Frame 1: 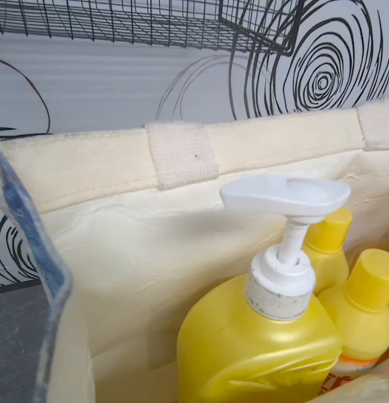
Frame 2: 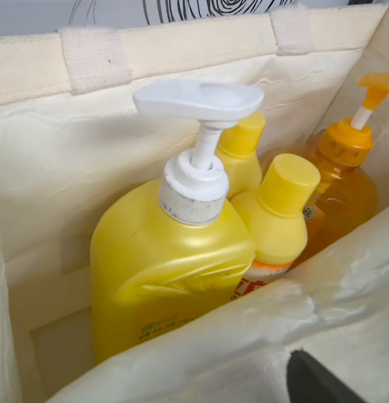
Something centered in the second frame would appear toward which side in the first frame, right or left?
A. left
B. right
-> B. right
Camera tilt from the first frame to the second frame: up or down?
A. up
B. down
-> B. down
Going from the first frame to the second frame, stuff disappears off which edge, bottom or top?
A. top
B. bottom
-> A. top
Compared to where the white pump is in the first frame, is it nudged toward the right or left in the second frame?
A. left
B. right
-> A. left
